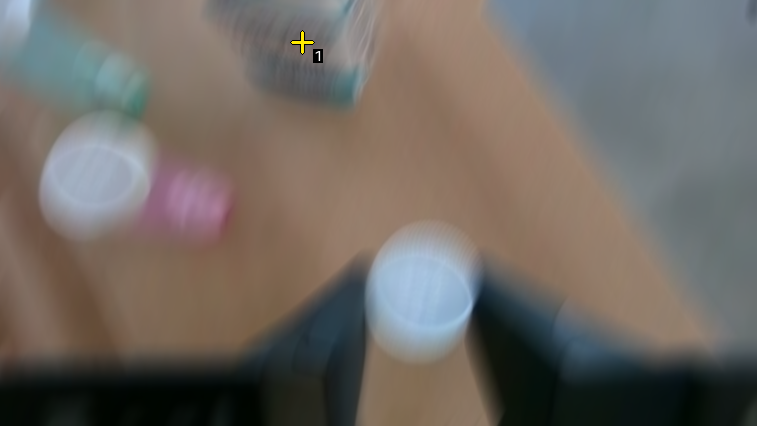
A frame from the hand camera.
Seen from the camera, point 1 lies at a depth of 12.0 cm.
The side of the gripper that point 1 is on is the left.
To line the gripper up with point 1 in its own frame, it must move 6.4 cm up.
